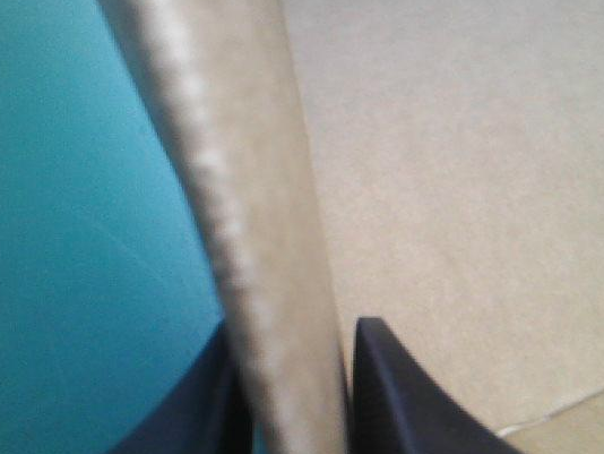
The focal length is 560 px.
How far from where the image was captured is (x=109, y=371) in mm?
360

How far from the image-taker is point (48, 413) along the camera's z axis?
0.354 meters

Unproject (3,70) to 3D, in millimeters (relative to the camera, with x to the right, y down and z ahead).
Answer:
(-212, -111, 400)

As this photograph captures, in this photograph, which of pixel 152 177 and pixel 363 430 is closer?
pixel 363 430

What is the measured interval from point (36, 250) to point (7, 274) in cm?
2.3

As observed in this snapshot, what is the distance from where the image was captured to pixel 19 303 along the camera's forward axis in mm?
367

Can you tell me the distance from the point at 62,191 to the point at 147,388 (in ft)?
0.472

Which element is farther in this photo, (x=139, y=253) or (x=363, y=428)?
(x=139, y=253)

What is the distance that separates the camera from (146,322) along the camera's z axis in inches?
14.40

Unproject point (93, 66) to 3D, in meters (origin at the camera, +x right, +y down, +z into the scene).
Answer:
(-0.149, -0.115, 0.401)

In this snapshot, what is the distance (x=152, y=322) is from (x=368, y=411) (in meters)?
0.284

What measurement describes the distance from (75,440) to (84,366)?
0.145ft

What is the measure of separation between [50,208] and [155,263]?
81 millimetres

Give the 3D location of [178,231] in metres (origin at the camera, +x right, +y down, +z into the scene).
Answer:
(-0.084, 0.003, 0.378)

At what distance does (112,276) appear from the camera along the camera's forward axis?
372 millimetres

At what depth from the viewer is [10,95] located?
396mm

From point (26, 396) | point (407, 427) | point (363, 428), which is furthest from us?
point (26, 396)

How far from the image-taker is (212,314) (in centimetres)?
36.8

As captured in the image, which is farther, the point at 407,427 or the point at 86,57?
the point at 86,57

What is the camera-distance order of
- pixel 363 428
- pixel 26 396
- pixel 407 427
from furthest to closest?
pixel 26 396 > pixel 363 428 > pixel 407 427

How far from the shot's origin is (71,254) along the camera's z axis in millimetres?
374

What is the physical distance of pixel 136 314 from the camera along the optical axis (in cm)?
36.7
